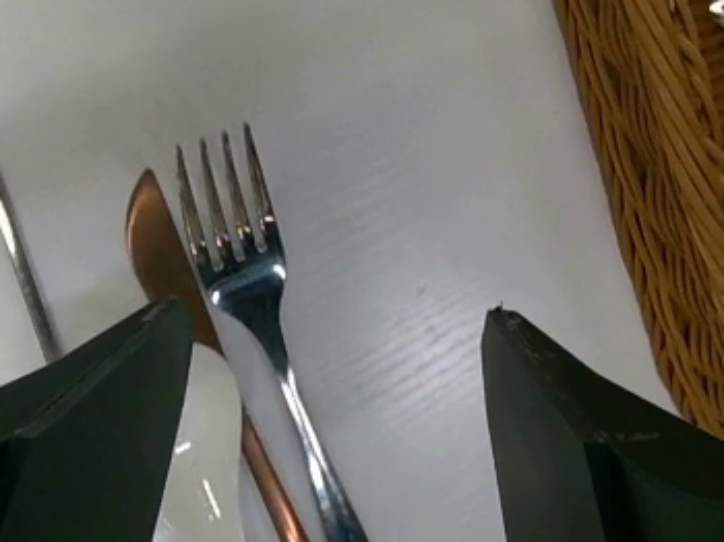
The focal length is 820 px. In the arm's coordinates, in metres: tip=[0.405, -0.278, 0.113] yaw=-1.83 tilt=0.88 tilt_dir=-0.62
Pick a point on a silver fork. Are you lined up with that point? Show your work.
Silver fork: pixel (245, 276)
Going straight down, the gripper lands at: (217, 267)
Gap right in the picture ~ 0.008 m
Gap up in the picture ~ -0.003 m
Picture right, in the arm's axes = (cos(yaw), sin(yaw)) = (cos(-1.83), sin(-1.83)) = (-0.256, -0.967)
Picture up, in the arm's axes = (-sin(yaw), cos(yaw)) = (0.967, -0.256)
Move = gap right * picture right + gap up * picture up = 0.008 * (-0.256, -0.967) + (-0.003) * (0.967, -0.256) = (-0.005, -0.007) m
Target = tip + move = (0.405, -0.278) + (-0.005, -0.007) = (0.400, -0.285) m
Length of the move = sqrt((-0.005)**2 + (-0.007)**2) = 0.009 m
Lined up (within 0.02 m)? 0.009 < 0.02, so yes
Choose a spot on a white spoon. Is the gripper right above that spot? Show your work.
White spoon: pixel (203, 514)
Going straight down, the gripper lands at: (217, 267)
Gap right in the picture ~ -0.006 m
Gap up in the picture ~ -0.072 m
Picture right, in the arm's axes = (cos(yaw), sin(yaw)) = (cos(-1.83), sin(-1.83)) = (-0.256, -0.967)
Picture up, in the arm's axes = (-sin(yaw), cos(yaw)) = (0.967, -0.256)
Move = gap right * picture right + gap up * picture up = -0.006 * (-0.256, -0.967) + (-0.072) * (0.967, -0.256) = (-0.068, 0.024) m
Target = tip + move = (0.405, -0.278) + (-0.068, 0.024) = (0.337, -0.254) m
Length of the move = sqrt((-0.068)**2 + 0.024**2) = 0.072 m
Lined up (within 0.02 m)? 0.072 >= 0.02, so no
